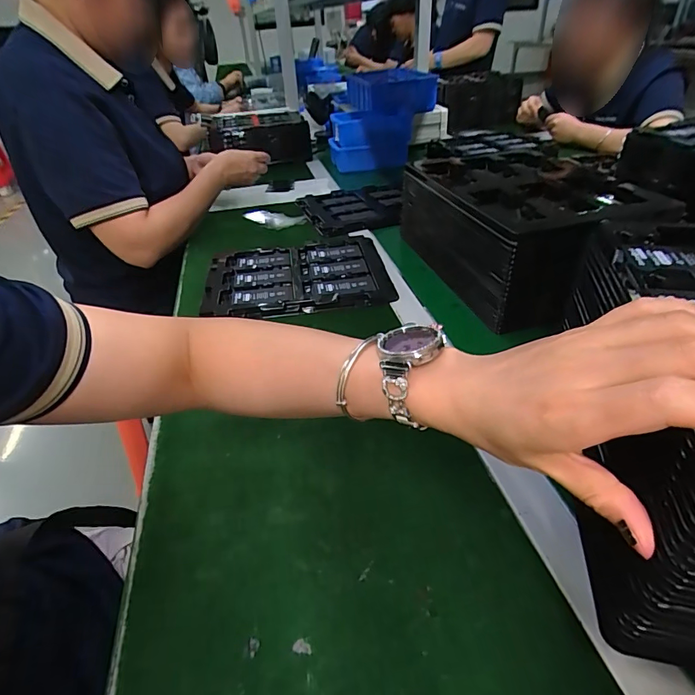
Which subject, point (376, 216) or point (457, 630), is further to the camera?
point (376, 216)

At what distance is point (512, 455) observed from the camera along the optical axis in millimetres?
234

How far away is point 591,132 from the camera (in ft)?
3.79

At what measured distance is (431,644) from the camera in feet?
0.91

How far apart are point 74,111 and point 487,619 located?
0.81 metres

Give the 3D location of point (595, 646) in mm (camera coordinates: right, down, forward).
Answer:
(156, 188, 273)

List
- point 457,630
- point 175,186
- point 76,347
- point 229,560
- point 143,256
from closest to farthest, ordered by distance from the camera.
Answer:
point 76,347 < point 457,630 < point 229,560 < point 143,256 < point 175,186

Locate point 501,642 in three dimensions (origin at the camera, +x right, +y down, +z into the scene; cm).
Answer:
(9.9, 18.9, 27.8)

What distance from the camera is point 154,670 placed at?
10.75 inches

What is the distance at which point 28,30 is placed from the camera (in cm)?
67.1

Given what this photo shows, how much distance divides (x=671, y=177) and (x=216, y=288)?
0.76 meters

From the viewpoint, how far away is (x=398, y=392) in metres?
0.28

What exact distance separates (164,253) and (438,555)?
25.93 inches

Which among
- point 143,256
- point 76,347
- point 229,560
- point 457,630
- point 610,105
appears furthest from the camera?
point 610,105

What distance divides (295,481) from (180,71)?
204.7 cm

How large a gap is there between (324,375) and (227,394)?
7.7 cm

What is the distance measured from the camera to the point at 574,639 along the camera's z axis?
0.28 m

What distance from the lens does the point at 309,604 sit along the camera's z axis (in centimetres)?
30.2

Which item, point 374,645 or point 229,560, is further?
point 229,560

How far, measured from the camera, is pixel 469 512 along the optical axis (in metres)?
0.35

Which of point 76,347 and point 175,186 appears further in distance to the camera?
point 175,186

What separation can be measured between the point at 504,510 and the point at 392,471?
96 mm

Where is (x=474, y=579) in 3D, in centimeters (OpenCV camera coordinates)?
(9.1, 16.7, 31.1)
